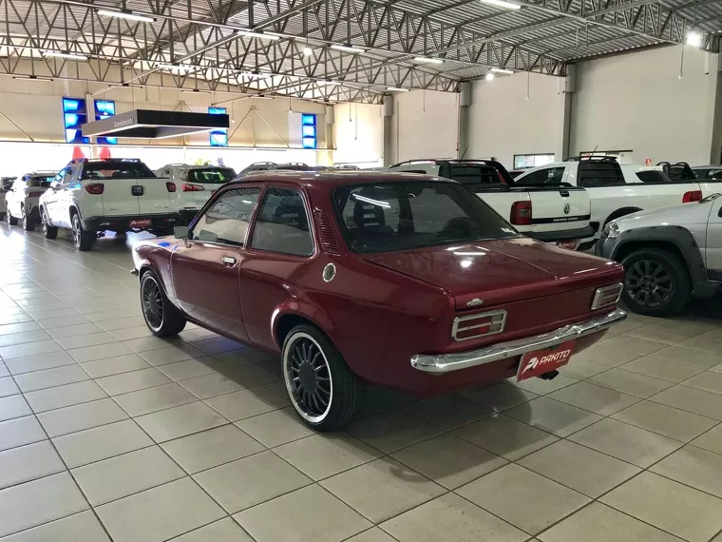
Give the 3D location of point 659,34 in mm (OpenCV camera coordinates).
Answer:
(8092, -6394, 15523)

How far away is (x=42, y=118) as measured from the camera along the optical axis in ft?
88.4

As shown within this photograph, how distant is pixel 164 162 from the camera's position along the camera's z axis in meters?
30.7

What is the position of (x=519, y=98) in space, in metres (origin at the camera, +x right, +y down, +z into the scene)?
(6.36, -6.93, 23.05)

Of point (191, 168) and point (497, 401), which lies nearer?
point (497, 401)

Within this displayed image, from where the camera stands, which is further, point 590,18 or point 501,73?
point 501,73

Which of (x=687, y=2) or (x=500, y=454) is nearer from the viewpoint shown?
(x=500, y=454)

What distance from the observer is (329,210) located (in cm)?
359

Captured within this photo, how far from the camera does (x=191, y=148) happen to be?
101 ft

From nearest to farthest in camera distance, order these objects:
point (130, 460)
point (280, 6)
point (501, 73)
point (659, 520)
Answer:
1. point (659, 520)
2. point (130, 460)
3. point (280, 6)
4. point (501, 73)

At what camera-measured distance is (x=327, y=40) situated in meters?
16.0

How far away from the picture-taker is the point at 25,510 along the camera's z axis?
2824mm

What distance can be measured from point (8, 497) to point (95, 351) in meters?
2.61

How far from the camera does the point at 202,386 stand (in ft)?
14.6

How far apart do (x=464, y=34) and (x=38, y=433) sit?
18161mm

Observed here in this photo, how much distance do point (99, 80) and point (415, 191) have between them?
2447cm

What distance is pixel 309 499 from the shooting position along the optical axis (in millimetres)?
2879

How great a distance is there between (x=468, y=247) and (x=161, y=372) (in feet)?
9.19

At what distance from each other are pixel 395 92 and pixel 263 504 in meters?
28.7

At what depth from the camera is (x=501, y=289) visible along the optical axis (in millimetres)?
2984

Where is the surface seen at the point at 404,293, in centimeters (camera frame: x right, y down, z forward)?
(22, 11, 294)

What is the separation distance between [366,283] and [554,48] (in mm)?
19364

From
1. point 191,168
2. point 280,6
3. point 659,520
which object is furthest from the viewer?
point 280,6
